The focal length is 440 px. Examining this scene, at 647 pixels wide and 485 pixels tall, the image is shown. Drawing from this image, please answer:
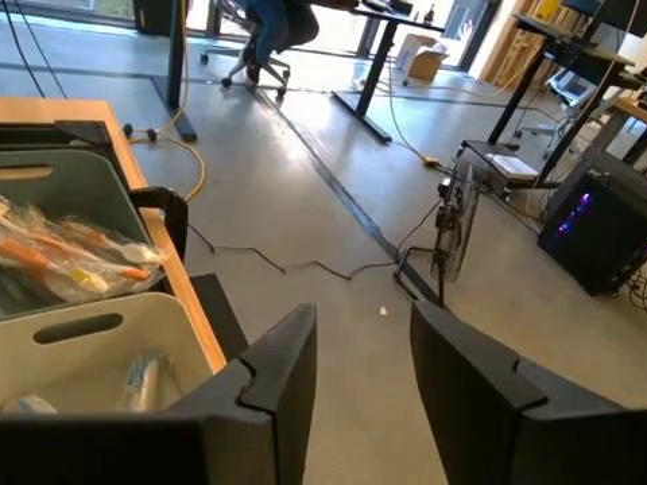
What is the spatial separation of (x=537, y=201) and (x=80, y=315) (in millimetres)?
3065

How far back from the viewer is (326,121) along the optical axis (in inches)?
118.44

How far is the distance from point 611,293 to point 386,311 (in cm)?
146.3

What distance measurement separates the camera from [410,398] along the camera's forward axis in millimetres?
1472

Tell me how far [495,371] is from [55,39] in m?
3.489

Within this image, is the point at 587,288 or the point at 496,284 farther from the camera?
the point at 587,288

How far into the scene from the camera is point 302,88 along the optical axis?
10.968 feet

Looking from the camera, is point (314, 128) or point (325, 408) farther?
point (314, 128)

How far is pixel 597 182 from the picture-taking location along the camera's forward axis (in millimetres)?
2275

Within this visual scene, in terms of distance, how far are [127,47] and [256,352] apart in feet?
11.495

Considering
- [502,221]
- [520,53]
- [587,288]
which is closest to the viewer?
[587,288]

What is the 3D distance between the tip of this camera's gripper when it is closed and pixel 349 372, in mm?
1435

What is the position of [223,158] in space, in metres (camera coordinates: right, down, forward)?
(-0.524, -0.441, 2.284)

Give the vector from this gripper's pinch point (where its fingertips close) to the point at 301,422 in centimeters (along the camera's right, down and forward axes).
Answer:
(-1.6, 1.4, -3.2)

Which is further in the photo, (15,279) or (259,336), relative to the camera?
(259,336)

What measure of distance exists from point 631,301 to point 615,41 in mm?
1477

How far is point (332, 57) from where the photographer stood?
400.5 cm

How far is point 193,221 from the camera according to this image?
1839 millimetres

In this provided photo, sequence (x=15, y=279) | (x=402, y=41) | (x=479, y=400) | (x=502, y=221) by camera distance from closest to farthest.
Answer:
(x=479, y=400) < (x=15, y=279) < (x=502, y=221) < (x=402, y=41)

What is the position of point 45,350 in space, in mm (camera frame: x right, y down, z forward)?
(-197, 77, 307)

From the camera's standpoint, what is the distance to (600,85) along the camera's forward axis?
7.938 ft

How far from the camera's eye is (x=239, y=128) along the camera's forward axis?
8.466 ft

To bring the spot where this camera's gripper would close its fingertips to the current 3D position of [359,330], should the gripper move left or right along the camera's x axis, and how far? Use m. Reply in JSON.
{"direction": "right", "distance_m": 0.123}

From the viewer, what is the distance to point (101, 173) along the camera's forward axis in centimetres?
43.5

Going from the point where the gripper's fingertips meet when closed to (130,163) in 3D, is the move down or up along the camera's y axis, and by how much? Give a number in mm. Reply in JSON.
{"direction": "up", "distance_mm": 121}

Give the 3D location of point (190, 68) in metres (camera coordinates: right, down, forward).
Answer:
(-0.928, -1.222, 3.043)

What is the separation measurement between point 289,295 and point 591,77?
7.082ft
